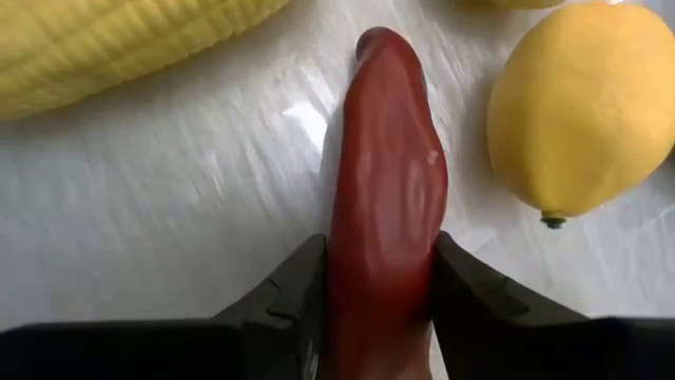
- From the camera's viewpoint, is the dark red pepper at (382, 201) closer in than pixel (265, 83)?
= yep
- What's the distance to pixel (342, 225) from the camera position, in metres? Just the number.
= 0.091
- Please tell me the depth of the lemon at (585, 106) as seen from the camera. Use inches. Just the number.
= 3.7
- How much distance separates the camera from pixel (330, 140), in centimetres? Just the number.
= 12.9
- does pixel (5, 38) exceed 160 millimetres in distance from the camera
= nope
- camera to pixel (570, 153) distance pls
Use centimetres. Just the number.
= 10.1
